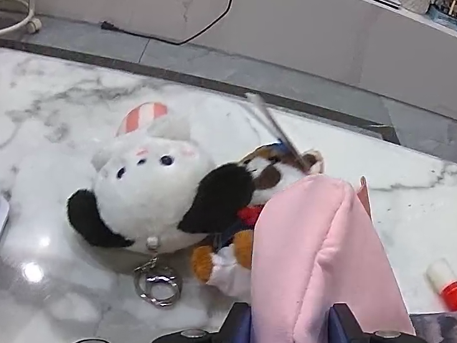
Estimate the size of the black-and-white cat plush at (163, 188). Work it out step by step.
Real size ≈ 7.9 cm
Endpoints: (112, 248), (199, 146)
Apparent size = √((199 - 112)² + (248 - 146)²) = 134 px
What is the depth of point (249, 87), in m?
1.31
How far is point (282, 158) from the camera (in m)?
0.31
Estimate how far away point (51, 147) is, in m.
0.33
